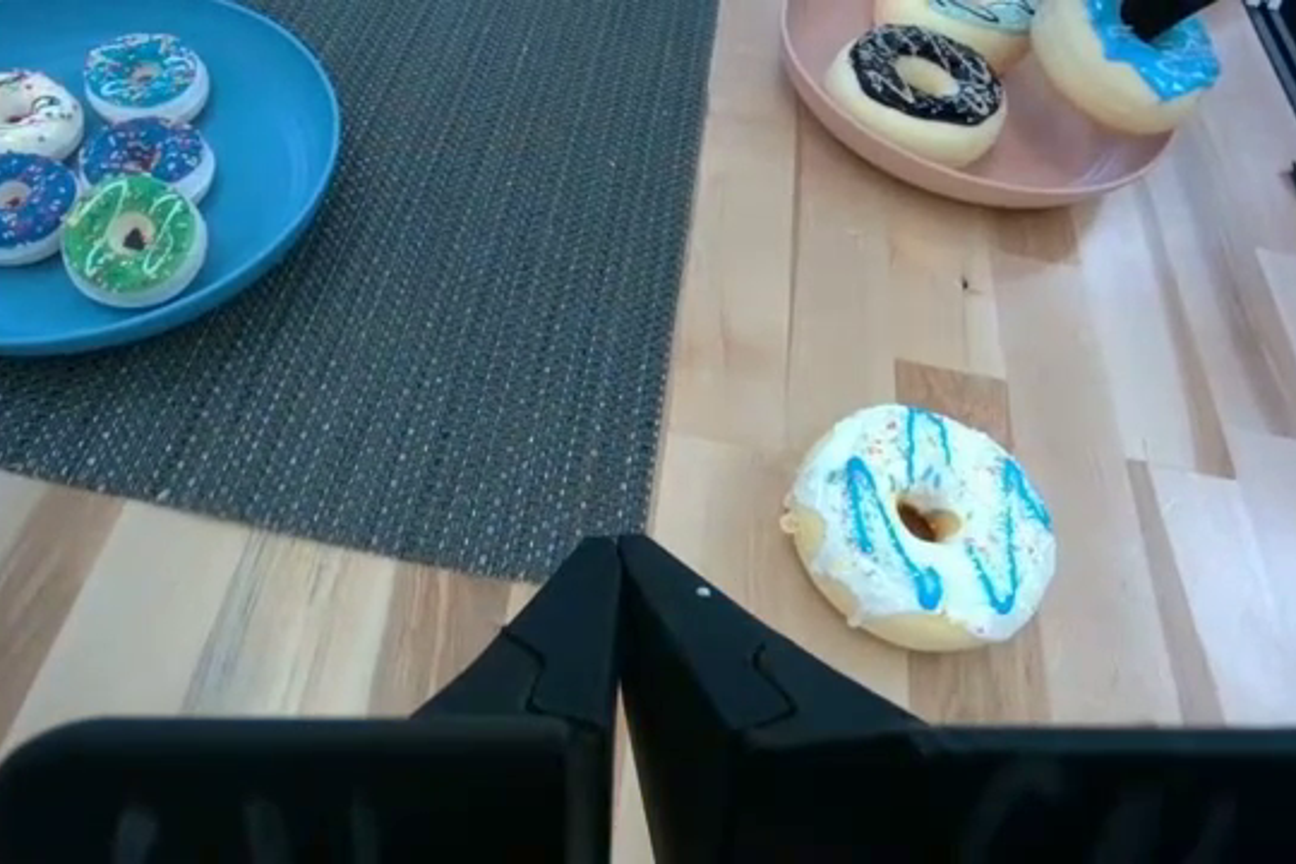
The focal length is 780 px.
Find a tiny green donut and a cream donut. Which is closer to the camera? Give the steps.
Tiny green donut: at (138, 231), depth ≈ 27.2 cm
Cream donut: at (958, 591), depth ≈ 22.5 cm
Compare the depths: 22.5 < 27.2
Answer: cream donut
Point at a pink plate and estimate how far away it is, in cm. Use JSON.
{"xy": [1059, 159], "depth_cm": 36.2}
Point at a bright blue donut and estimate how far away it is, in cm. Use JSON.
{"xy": [8, 224], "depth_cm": 27.7}
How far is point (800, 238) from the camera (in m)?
0.332
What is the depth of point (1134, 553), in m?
0.270
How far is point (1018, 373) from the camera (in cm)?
30.6
